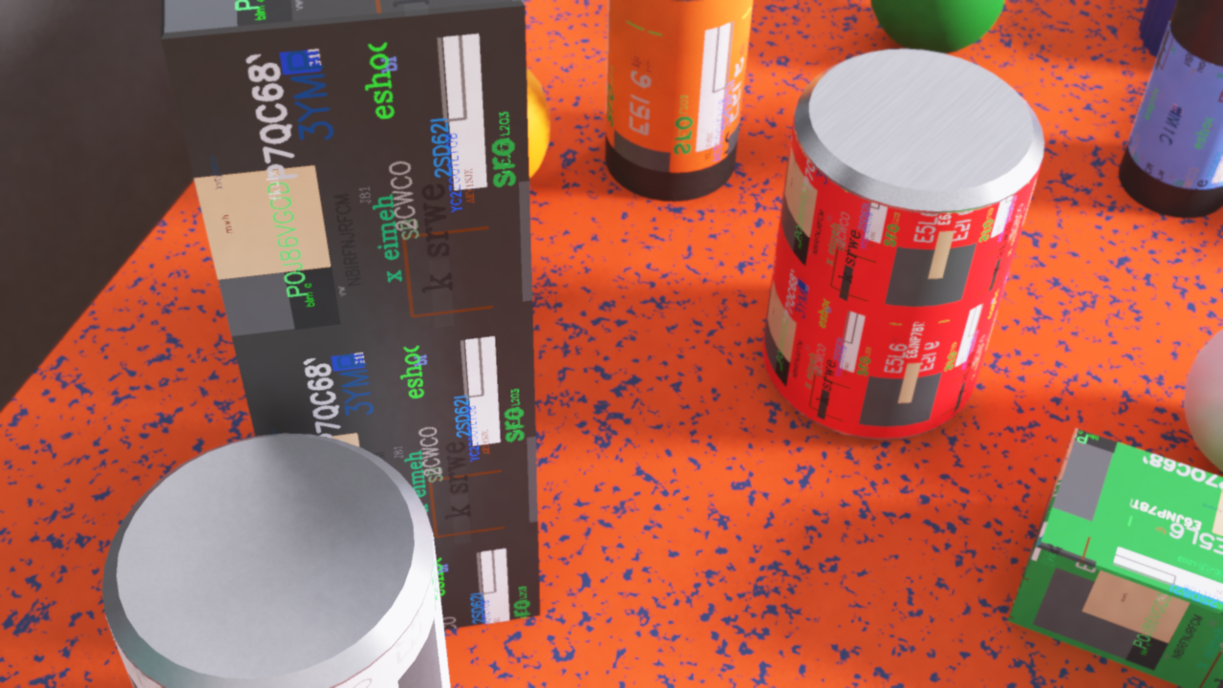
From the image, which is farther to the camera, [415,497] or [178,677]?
[415,497]

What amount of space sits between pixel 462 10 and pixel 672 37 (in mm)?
244

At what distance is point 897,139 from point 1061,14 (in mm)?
273

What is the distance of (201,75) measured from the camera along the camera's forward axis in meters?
0.299

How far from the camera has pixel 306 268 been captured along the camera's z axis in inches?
13.46

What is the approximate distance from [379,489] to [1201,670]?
246 millimetres

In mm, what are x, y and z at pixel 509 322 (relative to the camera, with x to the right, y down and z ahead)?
(-24, -5, 367)

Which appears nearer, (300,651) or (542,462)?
(300,651)

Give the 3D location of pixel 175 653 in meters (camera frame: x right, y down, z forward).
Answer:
(-0.093, 0.066, 0.327)

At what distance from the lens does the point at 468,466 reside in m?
0.404

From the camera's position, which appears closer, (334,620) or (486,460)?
(334,620)

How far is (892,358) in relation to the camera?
0.478 meters

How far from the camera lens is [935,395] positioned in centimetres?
49.6

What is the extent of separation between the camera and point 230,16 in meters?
0.296

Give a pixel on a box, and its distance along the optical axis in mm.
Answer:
(380,249), 342 mm

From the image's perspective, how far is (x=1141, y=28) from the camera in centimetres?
67.1

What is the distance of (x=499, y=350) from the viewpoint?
14.69 inches
